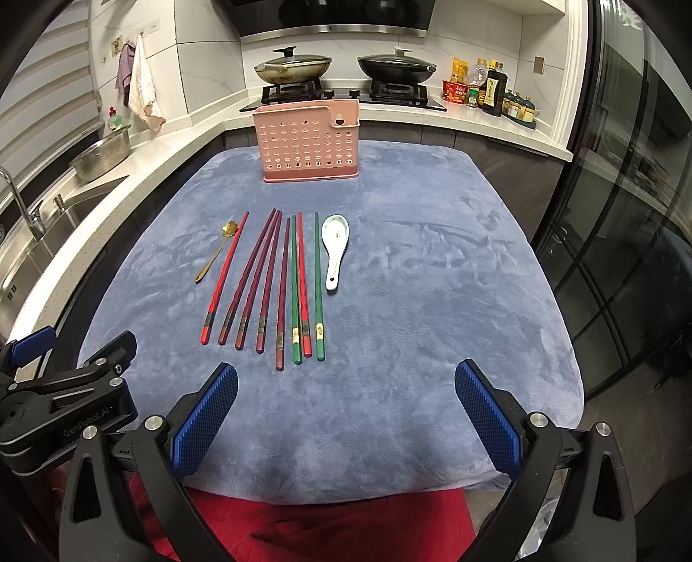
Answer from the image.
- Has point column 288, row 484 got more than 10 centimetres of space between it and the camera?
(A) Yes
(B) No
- A
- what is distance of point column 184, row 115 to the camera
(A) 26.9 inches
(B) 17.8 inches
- A
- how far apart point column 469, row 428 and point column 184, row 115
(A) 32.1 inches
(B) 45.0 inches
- B
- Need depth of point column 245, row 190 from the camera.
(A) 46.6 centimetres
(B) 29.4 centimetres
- A
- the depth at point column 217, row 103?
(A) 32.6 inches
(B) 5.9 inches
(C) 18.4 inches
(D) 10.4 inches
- A
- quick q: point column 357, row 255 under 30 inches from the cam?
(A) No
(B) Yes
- B
